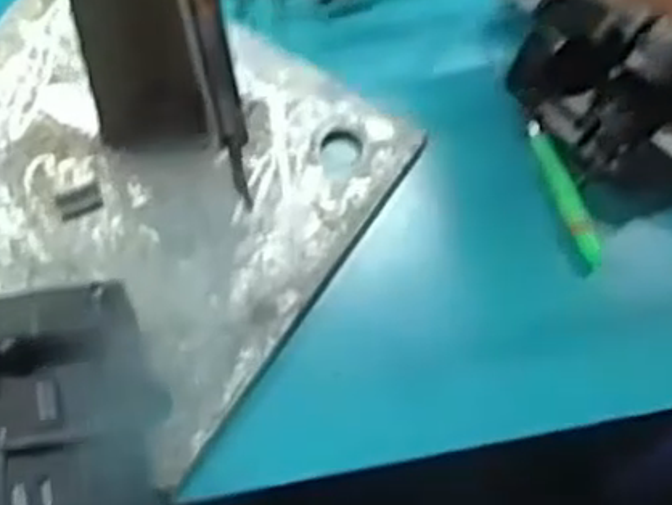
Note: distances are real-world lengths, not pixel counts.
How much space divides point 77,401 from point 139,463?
3.4 centimetres

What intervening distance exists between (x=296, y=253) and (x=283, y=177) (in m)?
0.04

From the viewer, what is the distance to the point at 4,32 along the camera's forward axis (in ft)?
1.60

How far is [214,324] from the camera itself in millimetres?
434

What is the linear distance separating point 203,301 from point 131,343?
0.135 feet

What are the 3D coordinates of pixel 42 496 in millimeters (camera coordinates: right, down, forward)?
(-110, 91, 376)

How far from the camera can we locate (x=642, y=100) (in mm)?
469

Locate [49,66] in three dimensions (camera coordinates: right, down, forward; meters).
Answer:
(-0.132, -0.085, 0.481)

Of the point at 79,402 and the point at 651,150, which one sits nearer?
the point at 79,402

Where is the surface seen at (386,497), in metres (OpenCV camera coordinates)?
(0.034, 0.164, 0.695)

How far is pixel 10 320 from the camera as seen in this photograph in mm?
392

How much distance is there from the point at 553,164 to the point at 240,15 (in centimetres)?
15.8

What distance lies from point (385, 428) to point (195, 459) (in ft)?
0.28

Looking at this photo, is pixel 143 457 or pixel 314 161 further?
pixel 314 161

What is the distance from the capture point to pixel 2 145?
18.22 inches

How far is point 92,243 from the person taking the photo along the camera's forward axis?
0.45 metres

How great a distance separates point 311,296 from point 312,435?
0.192 ft

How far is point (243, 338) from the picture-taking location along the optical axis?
43.2cm

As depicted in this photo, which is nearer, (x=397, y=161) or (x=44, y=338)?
(x=44, y=338)

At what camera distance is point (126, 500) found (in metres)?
0.38

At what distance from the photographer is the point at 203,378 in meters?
0.42
